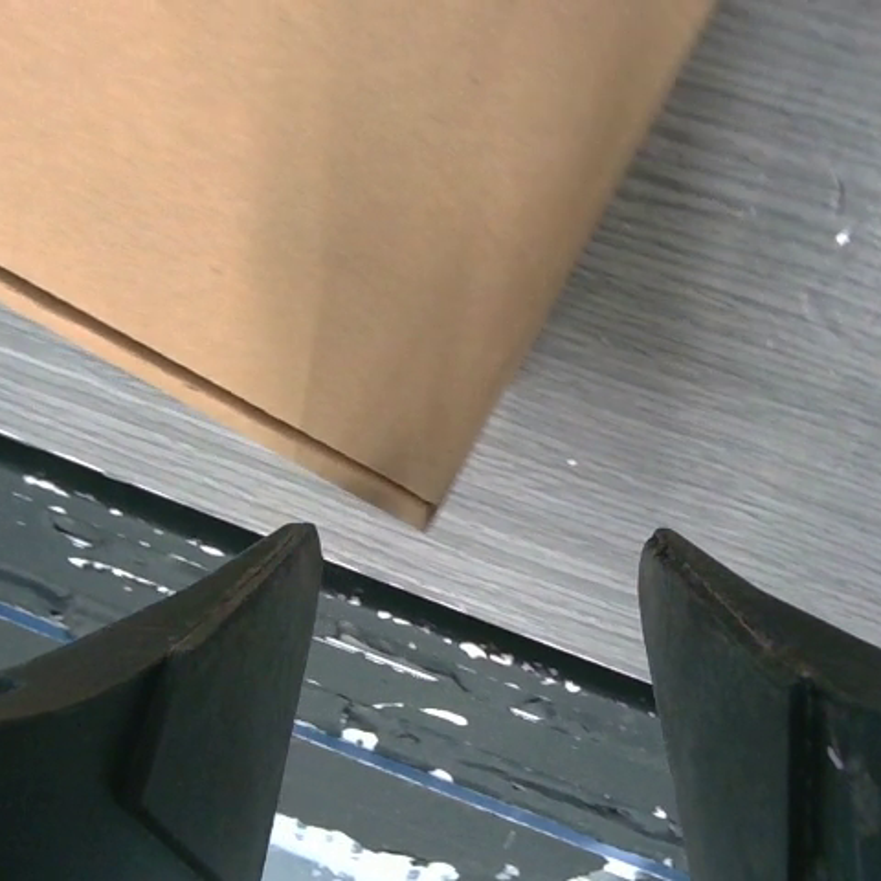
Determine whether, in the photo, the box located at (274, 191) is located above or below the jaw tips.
above
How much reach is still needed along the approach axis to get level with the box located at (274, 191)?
around 22 mm
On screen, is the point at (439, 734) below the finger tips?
yes
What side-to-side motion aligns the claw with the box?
left by 29 mm
